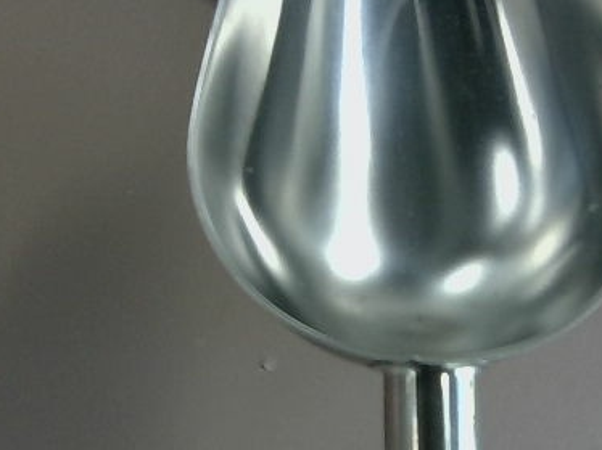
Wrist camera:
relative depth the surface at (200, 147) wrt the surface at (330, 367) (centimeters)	-22
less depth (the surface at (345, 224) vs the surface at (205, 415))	surface at (345, 224)
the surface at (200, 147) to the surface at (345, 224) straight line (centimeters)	3
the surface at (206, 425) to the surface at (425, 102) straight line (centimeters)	24
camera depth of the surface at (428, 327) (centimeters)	14
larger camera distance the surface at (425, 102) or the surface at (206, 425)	surface at (206, 425)
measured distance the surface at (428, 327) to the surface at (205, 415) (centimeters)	24
